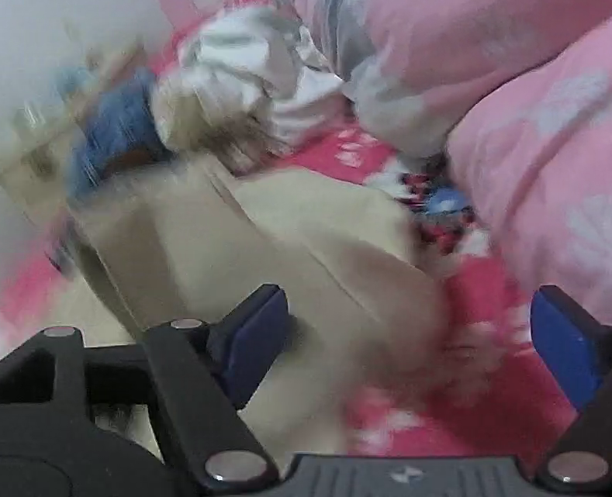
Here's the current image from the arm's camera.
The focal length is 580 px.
Question: The spot at pixel (38,364) and the spot at pixel (240,49): which of them is farther from the lens?
Answer: The spot at pixel (240,49)

Question: The spot at pixel (320,6) and the spot at pixel (482,40): which of them is farther from the lens?
Answer: The spot at pixel (320,6)

Question: The spot at pixel (19,50) and the spot at pixel (270,139): which of them is farther from the lens?
Answer: The spot at pixel (19,50)

Question: How much distance separates the camera from the spot at pixel (39,179)?
Answer: 1.617 metres

Question: For the log: distance between the spot at pixel (482,40) and the spot at pixel (39,179)?
Answer: 1.613 metres

